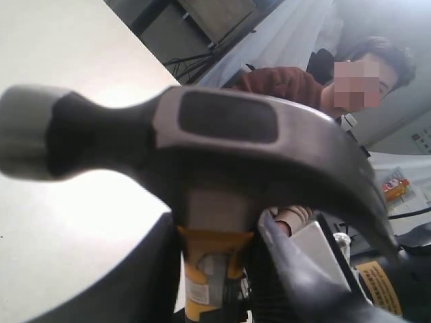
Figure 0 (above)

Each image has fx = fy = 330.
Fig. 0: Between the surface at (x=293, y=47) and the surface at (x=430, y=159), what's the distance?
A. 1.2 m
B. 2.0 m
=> A
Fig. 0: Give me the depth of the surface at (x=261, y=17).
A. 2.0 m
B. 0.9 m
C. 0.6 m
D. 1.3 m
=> A
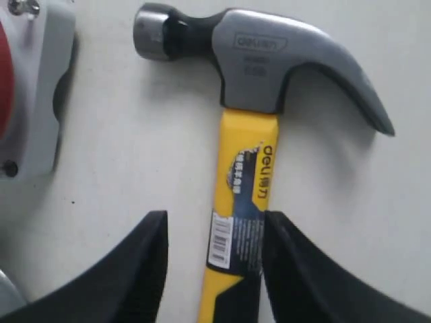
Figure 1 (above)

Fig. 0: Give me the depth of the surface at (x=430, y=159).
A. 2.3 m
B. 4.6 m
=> A
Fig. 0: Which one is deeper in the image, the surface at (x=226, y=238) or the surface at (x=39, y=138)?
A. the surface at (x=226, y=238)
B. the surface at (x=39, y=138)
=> A
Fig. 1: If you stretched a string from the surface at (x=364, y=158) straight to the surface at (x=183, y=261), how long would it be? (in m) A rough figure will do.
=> 0.1 m.
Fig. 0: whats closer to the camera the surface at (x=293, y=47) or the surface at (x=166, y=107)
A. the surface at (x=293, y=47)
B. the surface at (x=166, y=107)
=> B
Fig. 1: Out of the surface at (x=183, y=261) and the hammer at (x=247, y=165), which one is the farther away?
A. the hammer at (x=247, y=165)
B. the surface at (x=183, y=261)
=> B
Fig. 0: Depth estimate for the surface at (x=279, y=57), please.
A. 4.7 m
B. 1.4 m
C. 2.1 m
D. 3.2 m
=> C
